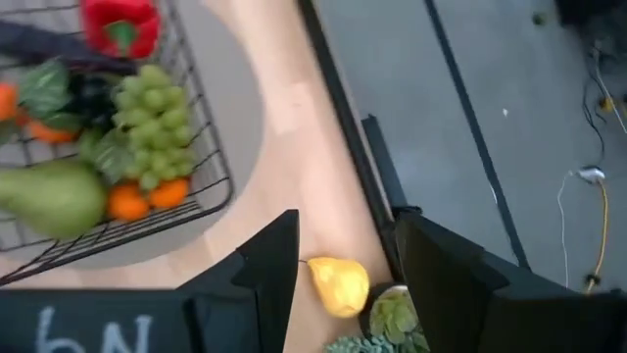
**If a scanner bar swept this photo starting at its right side, which would it pass over later, the eggplant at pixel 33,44 or the pear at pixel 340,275?**
the eggplant

**If a robot misplaced the eggplant onto the pear's location, which direction in the image fixes it, right or left?**
left

**If the photo were rotated 180 degrees, which side would the basket at pixel 18,152 end up on, left or right?**
right

